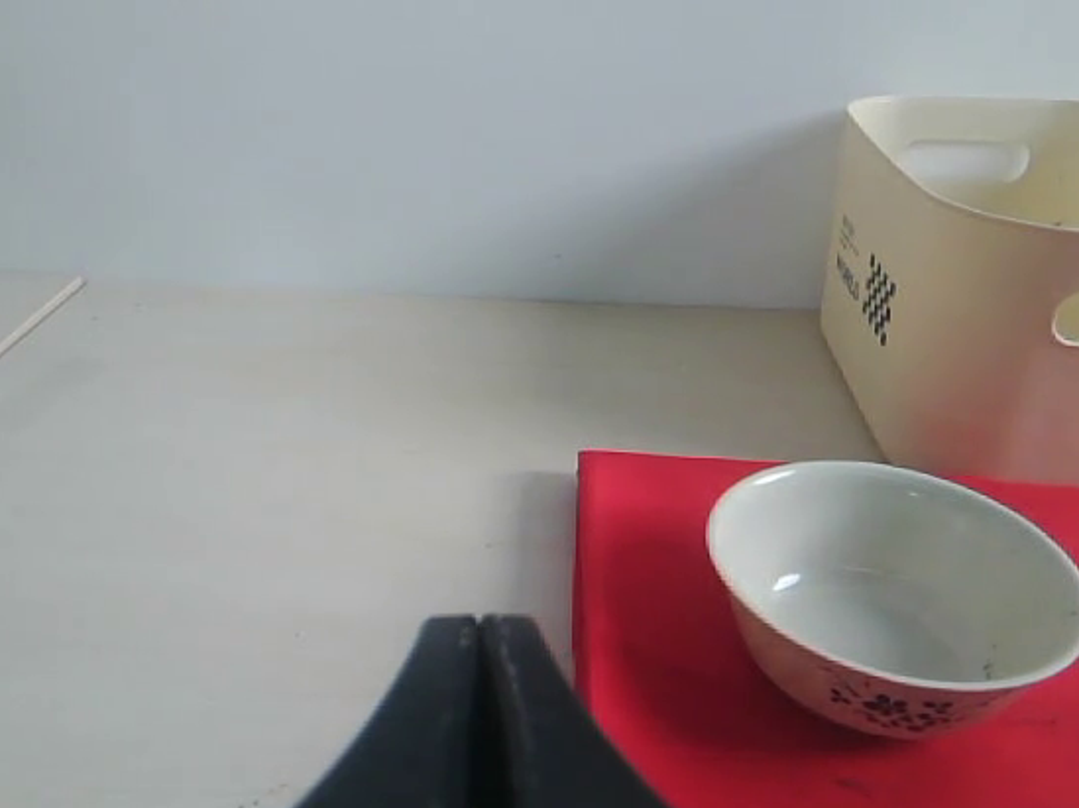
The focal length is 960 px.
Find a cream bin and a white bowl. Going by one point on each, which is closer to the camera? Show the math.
Cream bin: at (985, 297), depth ≈ 33.4 cm
White bowl: at (895, 588), depth ≈ 30.3 cm
Compare the depths: 30.3 < 33.4
Closer to the camera: white bowl
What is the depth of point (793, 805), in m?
0.25
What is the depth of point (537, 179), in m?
0.49
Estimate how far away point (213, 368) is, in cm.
47.4
